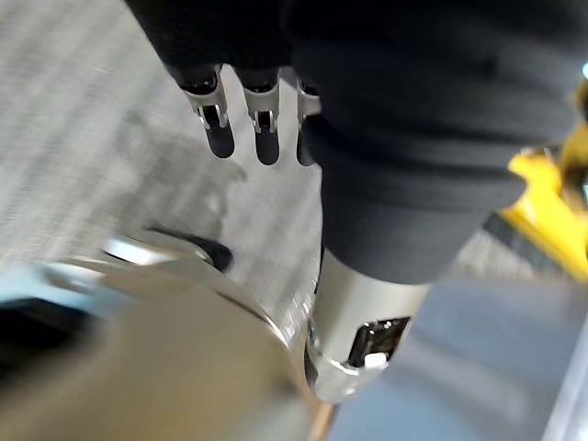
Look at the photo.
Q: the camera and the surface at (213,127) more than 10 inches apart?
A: no
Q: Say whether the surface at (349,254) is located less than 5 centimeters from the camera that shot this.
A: no
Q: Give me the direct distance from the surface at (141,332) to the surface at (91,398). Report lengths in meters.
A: about 0.044 meters
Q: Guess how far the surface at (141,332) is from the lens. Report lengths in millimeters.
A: about 174 millimeters
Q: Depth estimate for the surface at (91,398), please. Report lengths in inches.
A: about 5.2 inches
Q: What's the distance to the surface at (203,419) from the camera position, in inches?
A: about 5.9 inches
